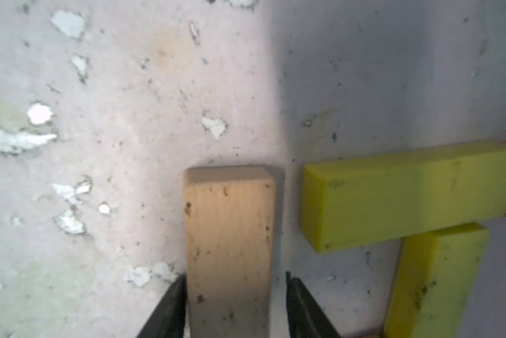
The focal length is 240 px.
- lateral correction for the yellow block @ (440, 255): right 3.4 inches
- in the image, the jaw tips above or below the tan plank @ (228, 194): below
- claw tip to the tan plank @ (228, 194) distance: 1.8 inches
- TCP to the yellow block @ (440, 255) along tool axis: 0.4 inches
